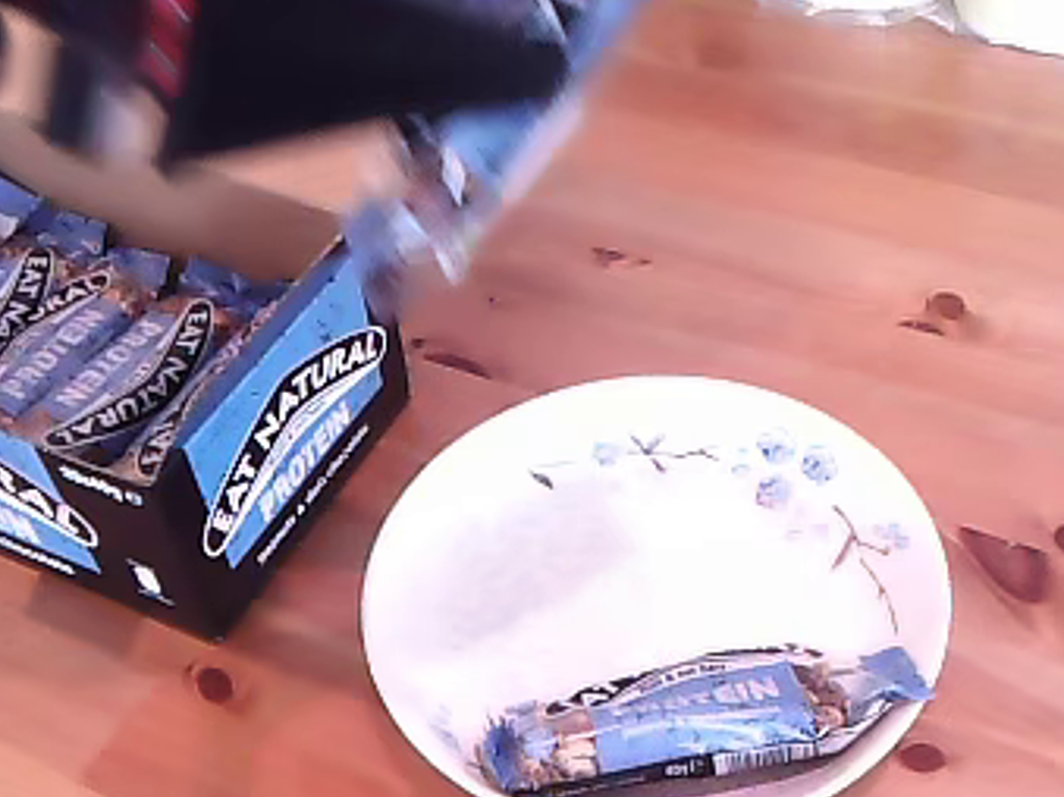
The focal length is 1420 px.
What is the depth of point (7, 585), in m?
0.557
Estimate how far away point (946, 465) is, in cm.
53.8
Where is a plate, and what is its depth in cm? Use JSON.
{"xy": [623, 528], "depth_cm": 52.5}
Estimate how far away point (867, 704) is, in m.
0.436
